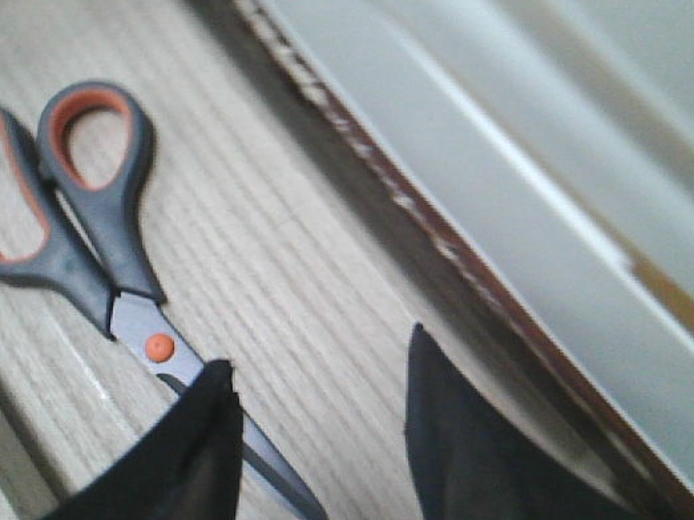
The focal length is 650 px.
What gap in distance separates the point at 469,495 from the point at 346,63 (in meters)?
0.110

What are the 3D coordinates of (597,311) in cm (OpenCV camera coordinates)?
(5.0, 1.0, 13.6)

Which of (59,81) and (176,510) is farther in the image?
(59,81)

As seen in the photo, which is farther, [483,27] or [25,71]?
[25,71]

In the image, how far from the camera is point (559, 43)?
0.111 meters

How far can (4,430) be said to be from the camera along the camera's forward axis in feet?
0.648

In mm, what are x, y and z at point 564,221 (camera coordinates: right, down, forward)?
(42, -8, 129)

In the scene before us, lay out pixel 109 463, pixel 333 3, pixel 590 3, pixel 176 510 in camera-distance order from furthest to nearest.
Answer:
pixel 109 463 → pixel 333 3 → pixel 590 3 → pixel 176 510

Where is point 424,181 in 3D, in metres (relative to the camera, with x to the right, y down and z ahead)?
(0.019, -0.019, 0.159)

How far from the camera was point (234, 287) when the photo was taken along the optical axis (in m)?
0.240

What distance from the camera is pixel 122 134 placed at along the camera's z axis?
0.254 meters

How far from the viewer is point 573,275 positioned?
0.445 feet

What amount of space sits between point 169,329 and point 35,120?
0.342 ft

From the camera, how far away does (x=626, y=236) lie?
0.118m

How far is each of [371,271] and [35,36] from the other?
0.174 m

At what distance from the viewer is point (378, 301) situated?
0.243 metres

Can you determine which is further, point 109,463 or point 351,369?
point 351,369

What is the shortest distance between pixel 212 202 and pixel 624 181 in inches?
6.72

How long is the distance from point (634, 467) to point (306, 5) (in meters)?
0.134

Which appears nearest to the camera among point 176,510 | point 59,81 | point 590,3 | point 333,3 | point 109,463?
point 176,510

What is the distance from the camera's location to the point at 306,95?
172mm

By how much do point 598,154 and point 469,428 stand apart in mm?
53

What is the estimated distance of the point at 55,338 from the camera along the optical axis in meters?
0.221
